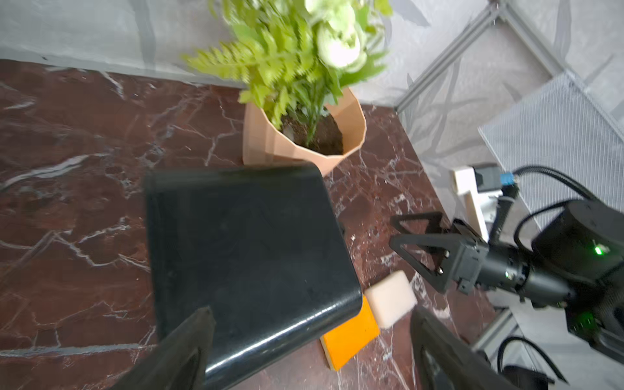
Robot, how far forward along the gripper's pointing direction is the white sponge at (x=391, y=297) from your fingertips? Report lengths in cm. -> 25.2
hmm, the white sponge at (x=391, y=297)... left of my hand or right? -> right
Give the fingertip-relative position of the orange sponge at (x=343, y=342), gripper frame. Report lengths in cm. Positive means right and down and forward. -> [+5.7, +29.6, +16.7]
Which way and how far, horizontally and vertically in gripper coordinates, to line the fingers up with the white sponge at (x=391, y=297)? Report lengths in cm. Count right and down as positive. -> [+16.7, +29.5]
